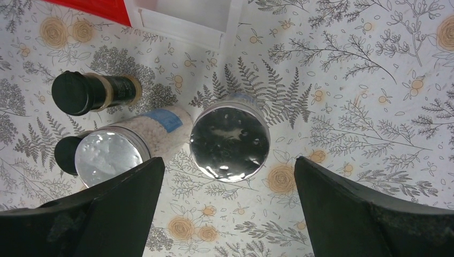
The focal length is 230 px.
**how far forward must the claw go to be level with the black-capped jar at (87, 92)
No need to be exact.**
Around 0.08 metres.

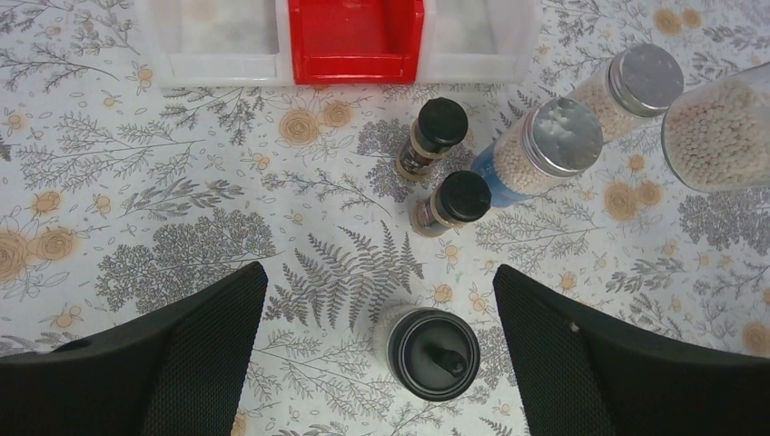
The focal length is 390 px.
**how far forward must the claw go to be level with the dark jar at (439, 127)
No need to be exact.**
Around 0.17 metres.

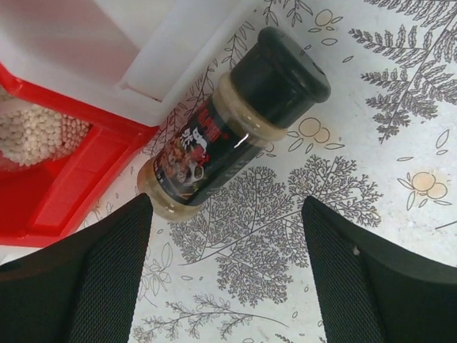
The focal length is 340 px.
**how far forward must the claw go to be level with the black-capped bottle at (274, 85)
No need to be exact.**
Around 0.03 metres.

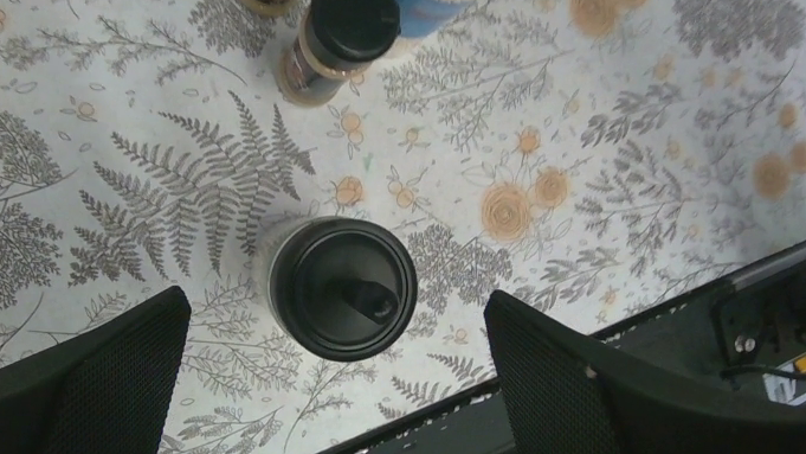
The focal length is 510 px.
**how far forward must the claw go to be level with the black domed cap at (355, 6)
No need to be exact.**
Around 0.13 metres.

